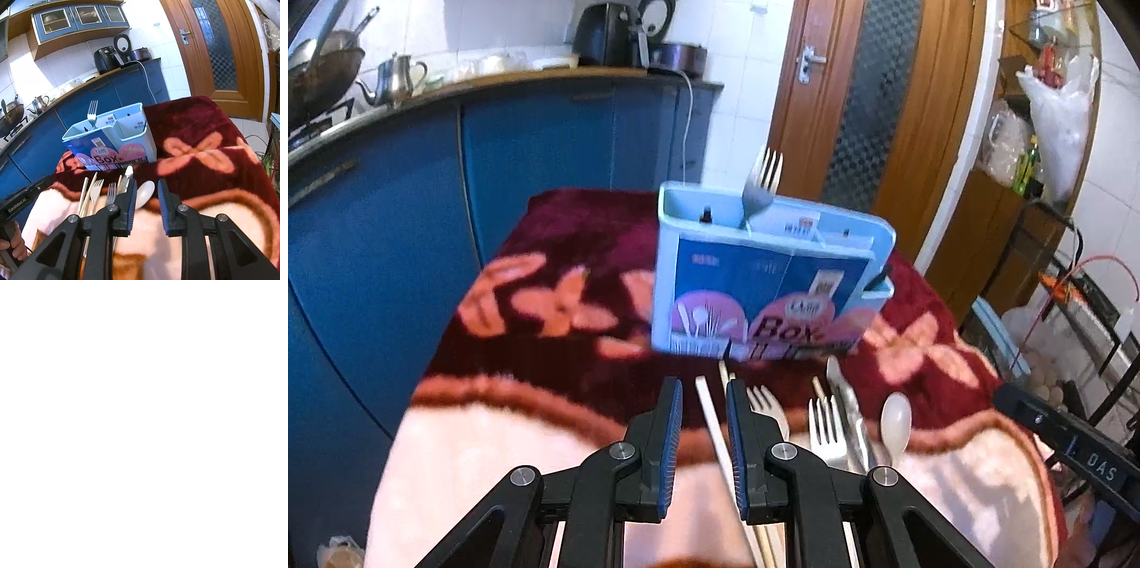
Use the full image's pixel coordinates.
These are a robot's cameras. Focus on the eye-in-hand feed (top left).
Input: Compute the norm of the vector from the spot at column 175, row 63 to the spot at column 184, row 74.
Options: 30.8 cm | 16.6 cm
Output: 16.6 cm
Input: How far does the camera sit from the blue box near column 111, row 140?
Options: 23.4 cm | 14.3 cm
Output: 23.4 cm
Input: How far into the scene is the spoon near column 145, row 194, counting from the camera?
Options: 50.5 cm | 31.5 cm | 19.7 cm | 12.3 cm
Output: 19.7 cm
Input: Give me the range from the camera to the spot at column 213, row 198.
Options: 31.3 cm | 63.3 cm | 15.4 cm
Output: 15.4 cm
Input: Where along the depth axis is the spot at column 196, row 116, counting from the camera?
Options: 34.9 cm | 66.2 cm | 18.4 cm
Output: 34.9 cm
